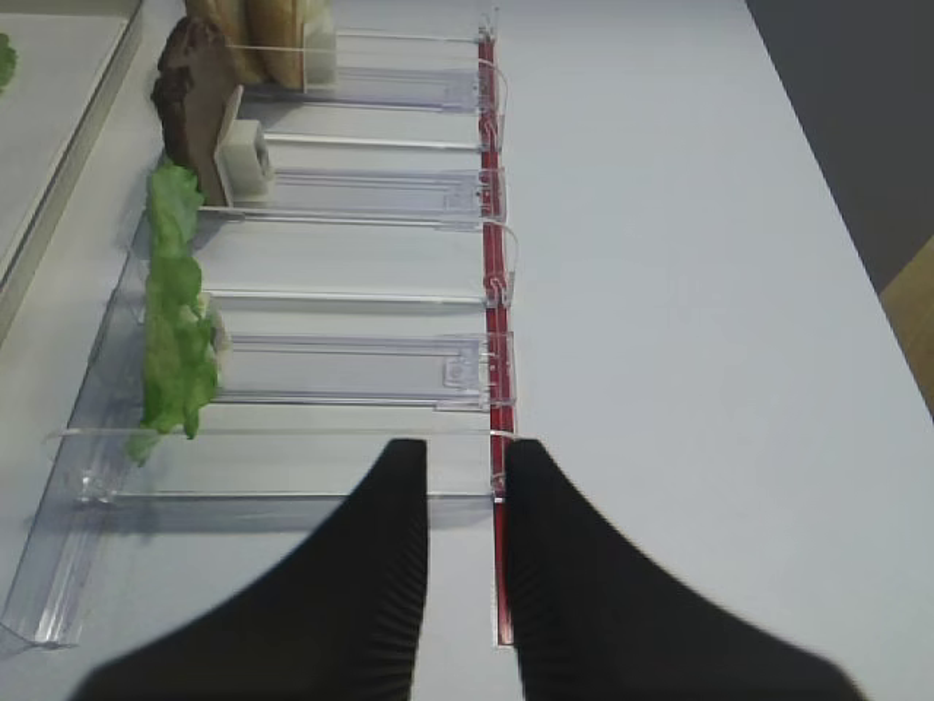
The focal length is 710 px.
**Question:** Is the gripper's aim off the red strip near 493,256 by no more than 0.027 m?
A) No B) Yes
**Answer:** A

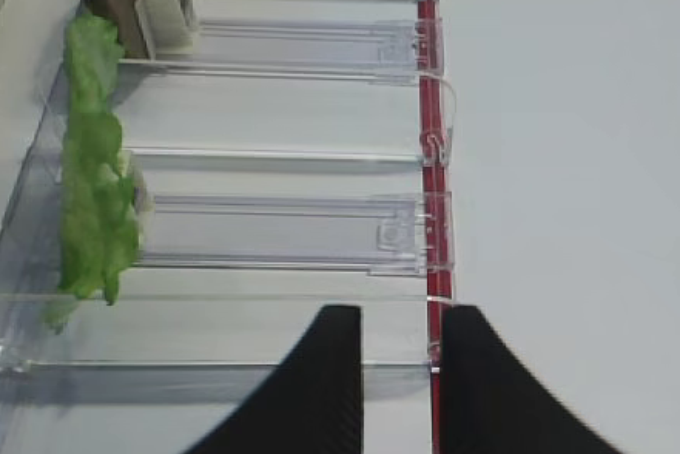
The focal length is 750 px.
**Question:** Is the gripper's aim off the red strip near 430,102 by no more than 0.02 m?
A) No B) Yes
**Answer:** A

